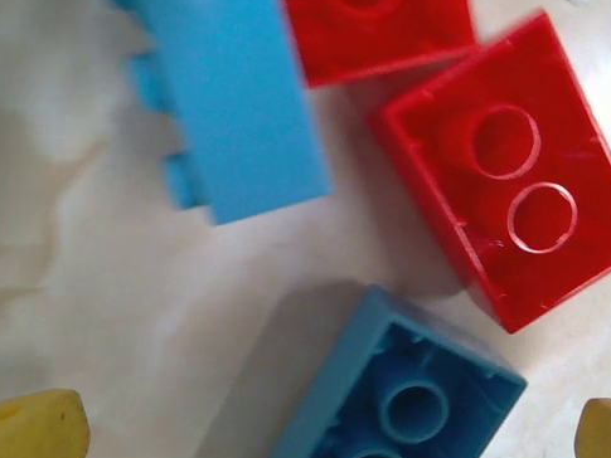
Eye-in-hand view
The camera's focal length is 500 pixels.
<question>What's the left-right and up-down distance between where the gripper is pointing and the upturned blue brick at (376, 437)? Give it in centimetres.</question>
<answer>right: 0.8 centimetres, then down: 0.6 centimetres</answer>
